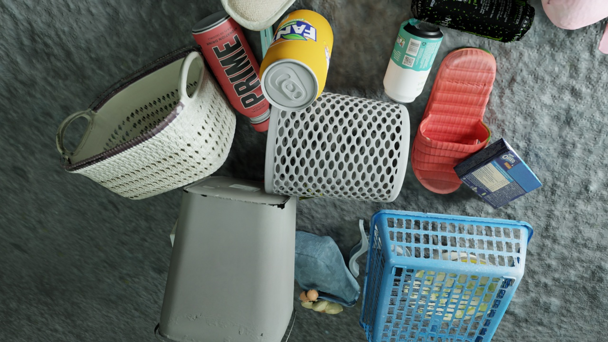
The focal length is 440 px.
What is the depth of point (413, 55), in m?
0.55
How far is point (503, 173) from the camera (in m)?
0.65
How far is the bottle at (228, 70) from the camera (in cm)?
62.5
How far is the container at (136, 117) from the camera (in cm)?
64.1
